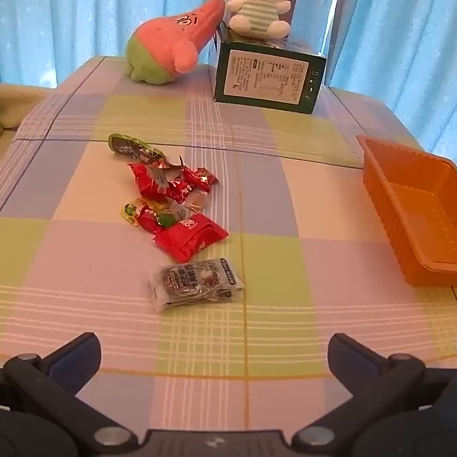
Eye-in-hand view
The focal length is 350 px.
Could a parallel gripper set to 5 cm close around the red foil snack packet at pixel (x=183, y=240)? Reply YES or NO.
YES.
Which is the closer of the two, the orange tray or the red foil snack packet at pixel (x=183, y=240)? Answer in a sentence.
That's the red foil snack packet.
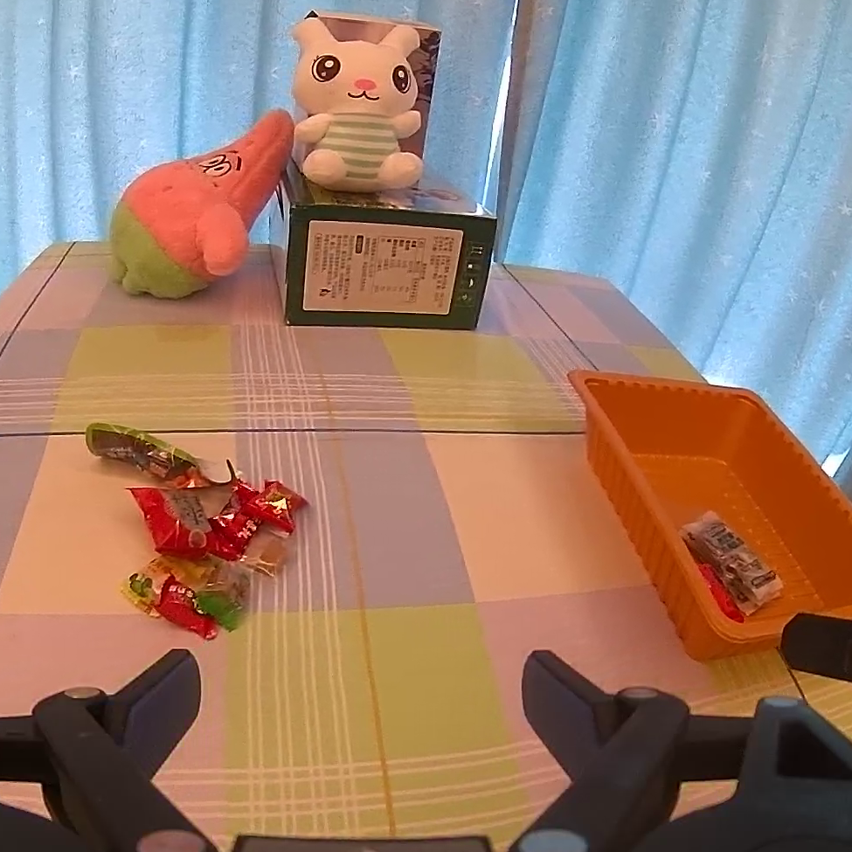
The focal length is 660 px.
Which is the closer of the two, the red snack packet at pixel (x=178, y=523) or the white rabbit plush? Answer in a sentence.
That's the red snack packet.
